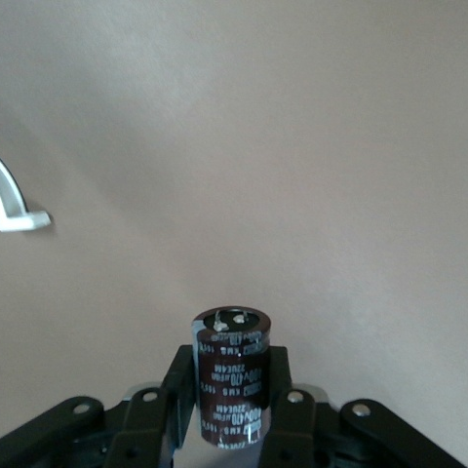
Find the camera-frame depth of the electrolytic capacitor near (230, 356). 0.128 m.
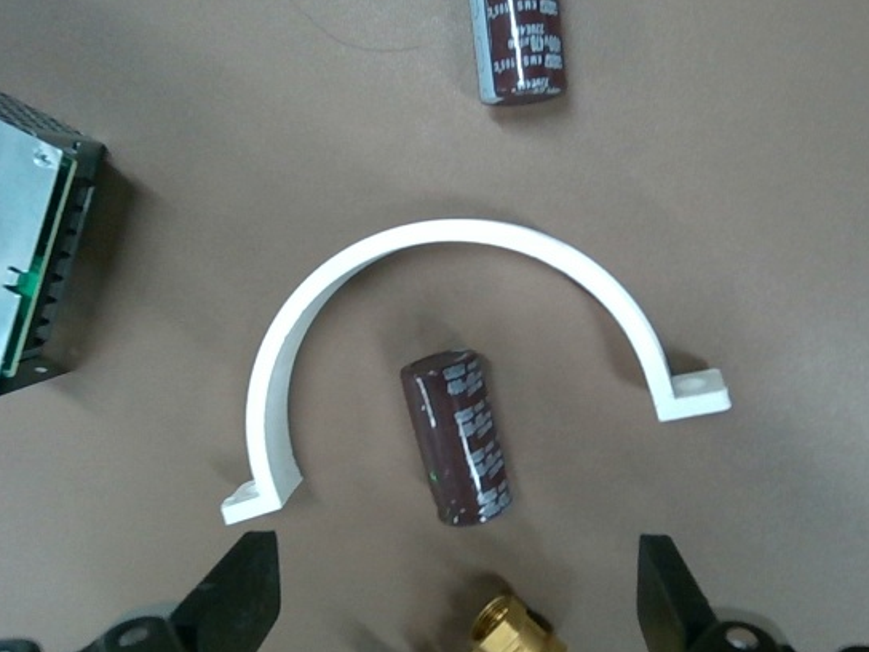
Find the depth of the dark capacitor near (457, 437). 0.223 m.
